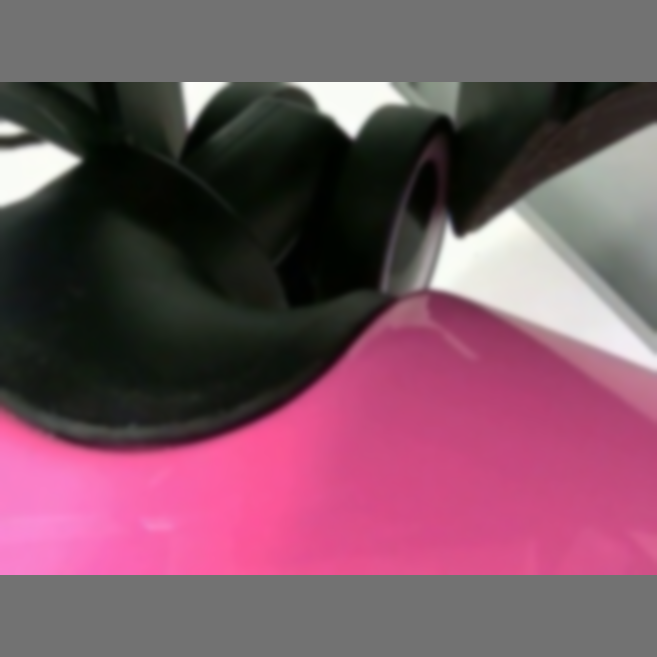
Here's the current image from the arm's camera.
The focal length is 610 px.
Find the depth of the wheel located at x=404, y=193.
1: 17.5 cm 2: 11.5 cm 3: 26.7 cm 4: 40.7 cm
2
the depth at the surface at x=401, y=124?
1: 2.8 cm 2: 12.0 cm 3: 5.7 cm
2
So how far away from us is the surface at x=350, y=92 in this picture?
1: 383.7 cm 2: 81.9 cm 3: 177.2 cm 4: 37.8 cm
4
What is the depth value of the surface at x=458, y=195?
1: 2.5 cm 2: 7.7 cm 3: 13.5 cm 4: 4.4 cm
3
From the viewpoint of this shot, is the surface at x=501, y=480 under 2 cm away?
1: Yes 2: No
2
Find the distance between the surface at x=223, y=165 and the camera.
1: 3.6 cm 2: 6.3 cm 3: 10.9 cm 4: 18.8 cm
3
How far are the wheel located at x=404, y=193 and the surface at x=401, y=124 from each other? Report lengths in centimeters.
1.6 cm
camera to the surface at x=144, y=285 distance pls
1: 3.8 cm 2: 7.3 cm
2
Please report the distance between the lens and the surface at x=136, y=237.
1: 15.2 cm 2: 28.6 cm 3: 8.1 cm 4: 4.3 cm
3
